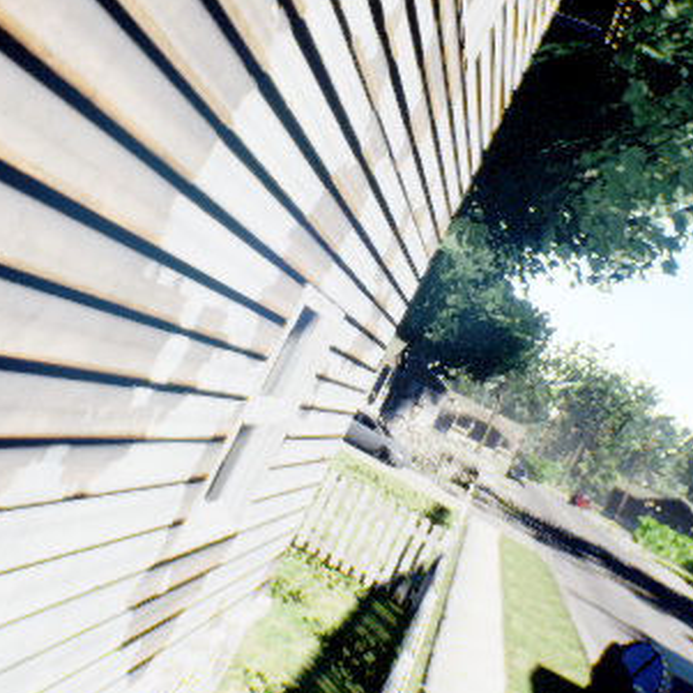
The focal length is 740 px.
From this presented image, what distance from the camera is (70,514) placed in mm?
2804

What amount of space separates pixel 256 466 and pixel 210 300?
7.02 ft

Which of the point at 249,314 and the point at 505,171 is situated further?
the point at 505,171

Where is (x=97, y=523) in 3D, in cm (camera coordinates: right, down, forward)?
(-97, 68, 305)

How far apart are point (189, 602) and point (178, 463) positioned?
65.1 inches

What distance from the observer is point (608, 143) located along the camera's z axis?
1386 centimetres

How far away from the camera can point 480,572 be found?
1874cm

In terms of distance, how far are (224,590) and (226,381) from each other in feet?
8.15

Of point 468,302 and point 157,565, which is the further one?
point 468,302

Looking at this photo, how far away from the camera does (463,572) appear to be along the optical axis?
17762 millimetres

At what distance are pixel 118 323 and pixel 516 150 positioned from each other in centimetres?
1473

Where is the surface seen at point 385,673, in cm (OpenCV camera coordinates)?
(53, 399, 949)

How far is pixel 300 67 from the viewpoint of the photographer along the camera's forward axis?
109 inches

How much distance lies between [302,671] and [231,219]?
23.2 ft

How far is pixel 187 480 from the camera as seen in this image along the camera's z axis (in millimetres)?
3754

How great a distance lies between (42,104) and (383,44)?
211 cm

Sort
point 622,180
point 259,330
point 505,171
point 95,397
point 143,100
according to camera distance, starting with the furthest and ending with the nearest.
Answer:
point 505,171 > point 622,180 > point 259,330 > point 95,397 > point 143,100

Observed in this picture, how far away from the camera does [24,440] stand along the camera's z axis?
2.31 meters

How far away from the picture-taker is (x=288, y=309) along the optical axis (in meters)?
3.95

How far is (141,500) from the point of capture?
3349mm

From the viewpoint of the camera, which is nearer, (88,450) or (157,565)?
(88,450)

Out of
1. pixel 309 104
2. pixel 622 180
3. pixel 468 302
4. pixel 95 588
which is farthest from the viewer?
pixel 468 302

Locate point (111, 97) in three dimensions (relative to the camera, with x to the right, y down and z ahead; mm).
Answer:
(-602, -652, 1904)
